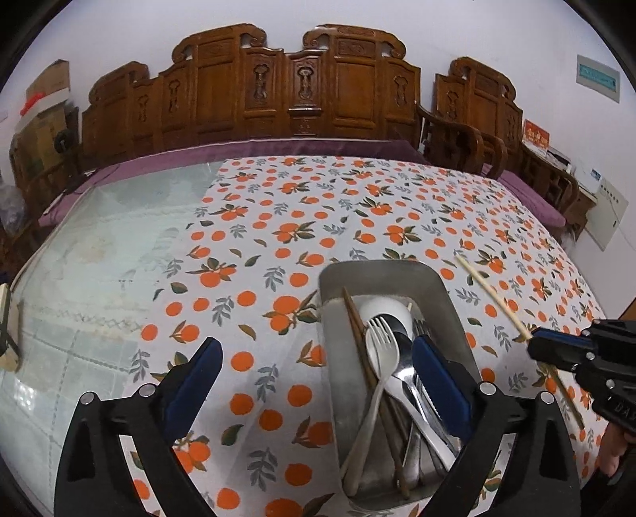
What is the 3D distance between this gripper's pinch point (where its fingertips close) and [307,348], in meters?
0.101

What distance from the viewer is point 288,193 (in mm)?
427

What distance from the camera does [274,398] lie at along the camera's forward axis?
18.8 cm

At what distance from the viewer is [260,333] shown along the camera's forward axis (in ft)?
0.761

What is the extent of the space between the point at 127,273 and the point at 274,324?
0.247 metres

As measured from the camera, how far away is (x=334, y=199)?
1.367 feet

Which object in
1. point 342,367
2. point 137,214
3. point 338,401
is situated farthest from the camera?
point 137,214

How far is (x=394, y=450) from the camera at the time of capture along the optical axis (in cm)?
15.4

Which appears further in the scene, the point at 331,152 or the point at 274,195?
the point at 331,152

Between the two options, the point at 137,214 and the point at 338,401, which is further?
the point at 137,214

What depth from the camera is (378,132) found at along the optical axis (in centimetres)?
106.9

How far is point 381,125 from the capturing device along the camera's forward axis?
1050 millimetres

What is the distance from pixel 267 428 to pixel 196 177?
0.526 meters

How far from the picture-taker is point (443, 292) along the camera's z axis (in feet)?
0.698

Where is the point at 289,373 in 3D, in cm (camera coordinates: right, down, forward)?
(-2.5, 9.2, 20.5)

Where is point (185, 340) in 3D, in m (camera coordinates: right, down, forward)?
(-0.136, 0.072, 0.218)

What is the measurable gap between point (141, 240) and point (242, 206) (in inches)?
7.45

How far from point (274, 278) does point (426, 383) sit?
21.8 cm

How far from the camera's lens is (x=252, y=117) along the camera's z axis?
1005 mm

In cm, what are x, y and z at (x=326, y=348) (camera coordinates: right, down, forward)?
(0.9, 7.4, 22.2)

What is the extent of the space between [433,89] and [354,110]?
1.664 ft

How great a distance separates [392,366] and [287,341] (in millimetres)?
102

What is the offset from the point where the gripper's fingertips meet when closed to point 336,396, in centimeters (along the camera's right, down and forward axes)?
(1.7, 7.3, 5.9)

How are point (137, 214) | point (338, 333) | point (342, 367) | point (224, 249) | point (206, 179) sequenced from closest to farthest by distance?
point (342, 367), point (338, 333), point (224, 249), point (137, 214), point (206, 179)

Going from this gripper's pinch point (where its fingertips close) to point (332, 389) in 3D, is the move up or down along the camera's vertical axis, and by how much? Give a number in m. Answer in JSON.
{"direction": "down", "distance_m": 0.068}

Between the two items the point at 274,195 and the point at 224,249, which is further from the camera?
the point at 274,195

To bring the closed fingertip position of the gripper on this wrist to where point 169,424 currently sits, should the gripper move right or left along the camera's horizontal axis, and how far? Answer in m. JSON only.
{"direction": "left", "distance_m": 0.049}
